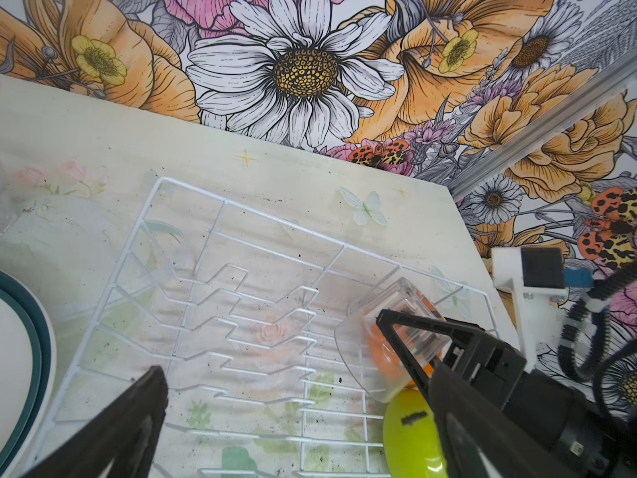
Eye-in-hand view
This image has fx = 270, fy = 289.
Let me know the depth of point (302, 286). 15.2 inches
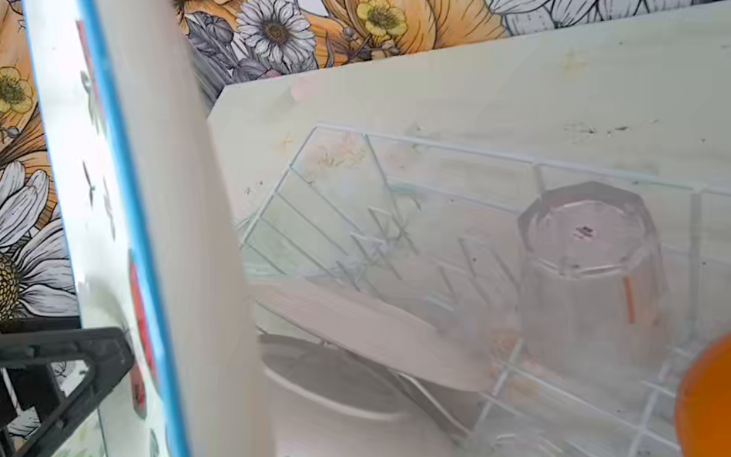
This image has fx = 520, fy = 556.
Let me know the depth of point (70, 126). 6.6 inches
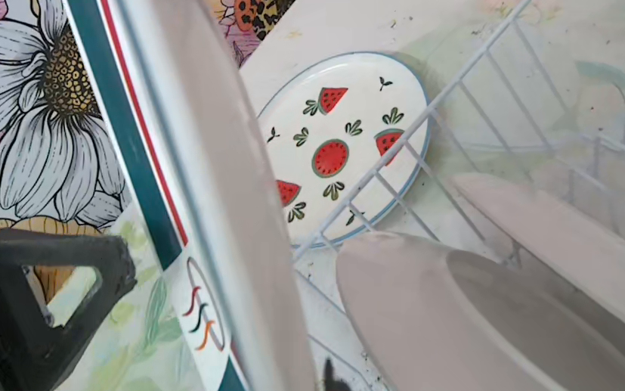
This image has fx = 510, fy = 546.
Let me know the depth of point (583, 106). 15.4 inches
